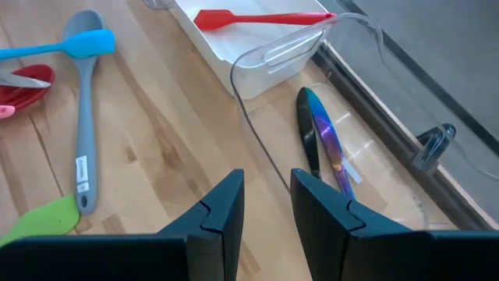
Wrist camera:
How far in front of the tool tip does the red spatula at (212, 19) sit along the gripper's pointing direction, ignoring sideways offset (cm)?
29.3 cm
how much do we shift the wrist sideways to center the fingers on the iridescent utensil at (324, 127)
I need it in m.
right: 0.086 m
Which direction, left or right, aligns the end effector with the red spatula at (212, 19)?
left
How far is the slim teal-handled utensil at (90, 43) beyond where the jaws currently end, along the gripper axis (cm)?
24.5 cm
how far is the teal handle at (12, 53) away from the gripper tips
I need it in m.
0.400 m
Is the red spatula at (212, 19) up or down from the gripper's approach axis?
up
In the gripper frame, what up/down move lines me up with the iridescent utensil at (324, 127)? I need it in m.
down: 0.044 m
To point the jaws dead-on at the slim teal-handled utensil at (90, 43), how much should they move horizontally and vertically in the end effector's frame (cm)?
left: 21.0 cm; up: 5.6 cm
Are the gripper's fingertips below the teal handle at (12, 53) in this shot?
yes
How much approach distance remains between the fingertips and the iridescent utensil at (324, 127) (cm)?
20.9 cm
